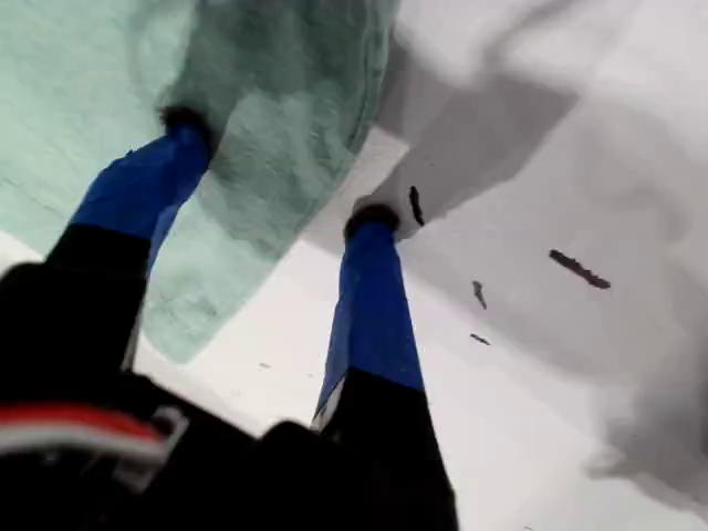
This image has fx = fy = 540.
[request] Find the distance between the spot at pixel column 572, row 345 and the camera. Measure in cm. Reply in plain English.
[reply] Around 15.0cm.
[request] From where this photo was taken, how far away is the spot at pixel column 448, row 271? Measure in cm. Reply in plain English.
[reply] About 14.8cm.
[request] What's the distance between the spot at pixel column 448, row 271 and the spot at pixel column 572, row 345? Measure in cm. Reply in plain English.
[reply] roughly 4.0cm
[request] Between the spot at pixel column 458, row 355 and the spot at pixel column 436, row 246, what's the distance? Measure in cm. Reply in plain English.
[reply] About 4.7cm.
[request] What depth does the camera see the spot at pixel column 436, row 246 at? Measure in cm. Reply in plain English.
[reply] Approximately 14.3cm.
